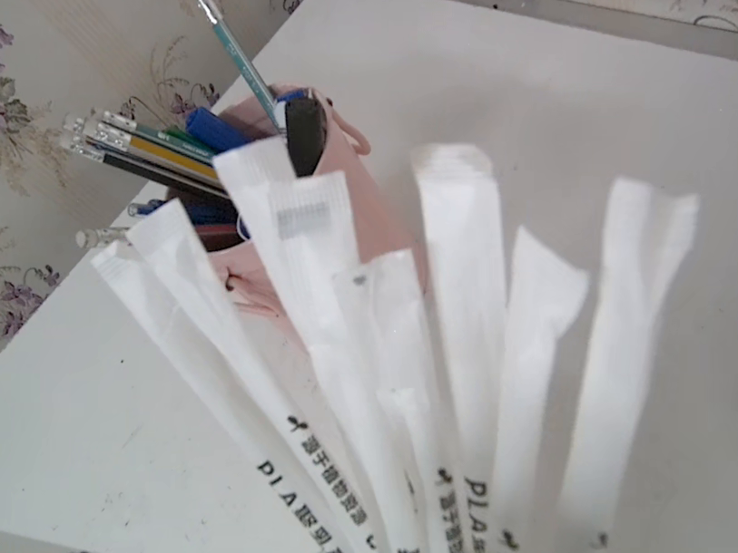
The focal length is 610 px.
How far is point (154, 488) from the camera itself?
36.5cm

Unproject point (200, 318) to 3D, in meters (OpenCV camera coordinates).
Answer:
(-0.041, 0.009, 0.149)

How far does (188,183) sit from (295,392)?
17.2 cm

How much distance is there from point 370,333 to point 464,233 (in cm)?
2.5

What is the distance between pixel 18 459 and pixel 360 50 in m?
0.38

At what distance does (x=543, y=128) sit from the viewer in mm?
368

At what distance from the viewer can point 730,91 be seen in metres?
0.33

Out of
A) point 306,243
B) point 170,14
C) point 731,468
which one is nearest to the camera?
point 306,243

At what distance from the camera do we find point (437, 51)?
44.7 centimetres

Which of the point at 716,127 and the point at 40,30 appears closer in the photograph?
the point at 716,127

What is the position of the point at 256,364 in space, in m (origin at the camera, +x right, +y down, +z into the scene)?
(-0.028, 0.020, 0.150)

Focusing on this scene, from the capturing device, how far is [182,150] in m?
0.29

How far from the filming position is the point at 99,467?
1.288 feet

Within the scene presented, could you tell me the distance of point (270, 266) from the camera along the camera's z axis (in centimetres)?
12.1

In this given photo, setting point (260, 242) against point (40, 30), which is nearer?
point (260, 242)

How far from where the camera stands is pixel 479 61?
0.42 meters

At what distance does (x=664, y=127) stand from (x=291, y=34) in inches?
13.35

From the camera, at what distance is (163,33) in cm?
57.1

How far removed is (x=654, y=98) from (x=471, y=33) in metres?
0.15

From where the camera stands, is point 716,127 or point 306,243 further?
point 716,127

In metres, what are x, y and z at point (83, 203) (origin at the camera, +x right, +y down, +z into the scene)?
(-0.274, -0.066, 0.586)

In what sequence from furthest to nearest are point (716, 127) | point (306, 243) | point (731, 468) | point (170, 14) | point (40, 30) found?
1. point (170, 14)
2. point (40, 30)
3. point (716, 127)
4. point (731, 468)
5. point (306, 243)

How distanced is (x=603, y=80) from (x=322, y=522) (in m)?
0.31
